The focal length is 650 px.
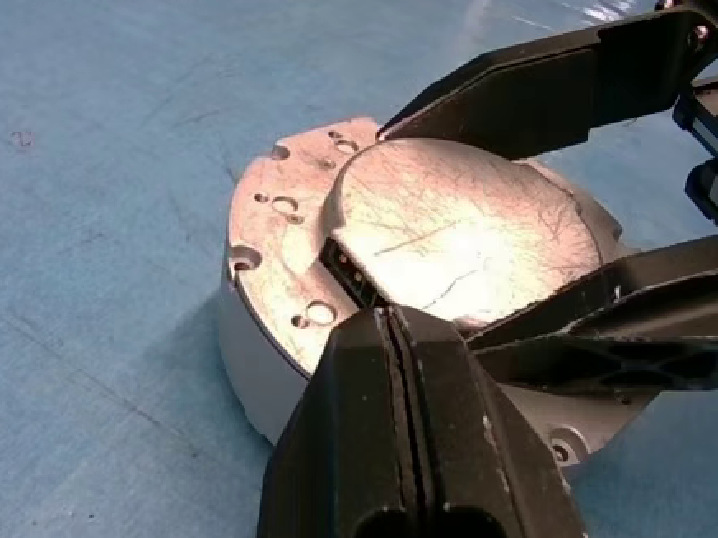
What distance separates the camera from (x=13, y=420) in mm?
114

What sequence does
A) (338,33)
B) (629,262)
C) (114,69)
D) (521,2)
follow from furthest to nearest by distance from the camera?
(521,2) > (338,33) > (114,69) > (629,262)

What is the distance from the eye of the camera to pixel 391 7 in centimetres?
34.6

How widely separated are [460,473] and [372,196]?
6.6cm

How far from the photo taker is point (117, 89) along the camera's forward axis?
8.13 inches

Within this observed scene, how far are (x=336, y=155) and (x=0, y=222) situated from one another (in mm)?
83

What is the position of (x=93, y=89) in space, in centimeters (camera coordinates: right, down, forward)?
(-8.6, -5.8, 20.2)

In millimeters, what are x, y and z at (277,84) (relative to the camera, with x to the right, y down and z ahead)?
(-31, -70, 242)

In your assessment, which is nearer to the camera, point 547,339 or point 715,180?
point 547,339

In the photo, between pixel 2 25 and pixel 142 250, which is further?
pixel 2 25

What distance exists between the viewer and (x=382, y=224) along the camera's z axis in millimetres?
117

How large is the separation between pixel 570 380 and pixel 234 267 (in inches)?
2.33

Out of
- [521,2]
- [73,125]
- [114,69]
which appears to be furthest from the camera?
[521,2]

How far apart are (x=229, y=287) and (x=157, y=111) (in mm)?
117

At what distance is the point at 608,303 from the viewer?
9.9cm

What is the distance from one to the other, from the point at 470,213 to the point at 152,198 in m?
0.090

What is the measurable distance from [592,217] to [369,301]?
2.19 inches

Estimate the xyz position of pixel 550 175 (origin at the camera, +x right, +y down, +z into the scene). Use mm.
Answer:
(43, -21, 145)

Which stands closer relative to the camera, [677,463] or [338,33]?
[677,463]

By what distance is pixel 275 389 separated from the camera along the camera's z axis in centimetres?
10.8

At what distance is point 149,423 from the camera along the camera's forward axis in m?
0.122

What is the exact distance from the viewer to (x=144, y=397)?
12.6cm

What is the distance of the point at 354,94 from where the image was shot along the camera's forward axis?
0.829 feet
